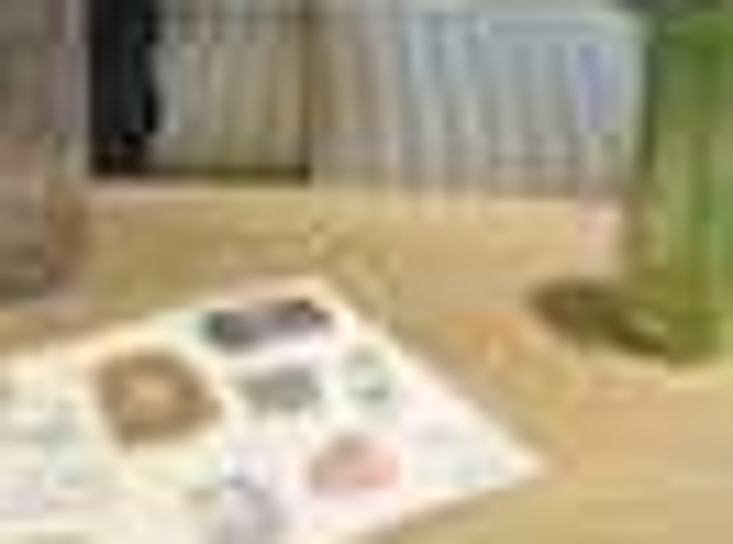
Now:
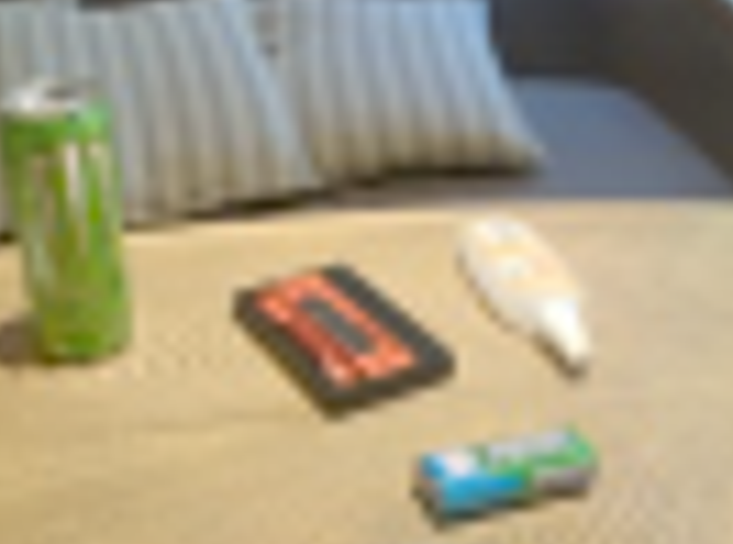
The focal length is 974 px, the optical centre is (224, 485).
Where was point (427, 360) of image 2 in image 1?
out of view
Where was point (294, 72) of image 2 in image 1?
hidden
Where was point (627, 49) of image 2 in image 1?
out of view
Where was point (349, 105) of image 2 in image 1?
out of view
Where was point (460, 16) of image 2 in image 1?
out of view
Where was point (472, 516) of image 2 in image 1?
out of view
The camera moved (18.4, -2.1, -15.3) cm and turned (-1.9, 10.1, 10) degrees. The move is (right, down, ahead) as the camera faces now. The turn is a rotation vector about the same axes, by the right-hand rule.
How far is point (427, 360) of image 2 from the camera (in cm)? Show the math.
Same point in image 1: out of view, so can't triangulate
Depth ≈ 49.8 cm
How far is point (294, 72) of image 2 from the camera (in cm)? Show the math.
Same point in image 1: hidden, so can't triangulate
Depth ≈ 124.9 cm
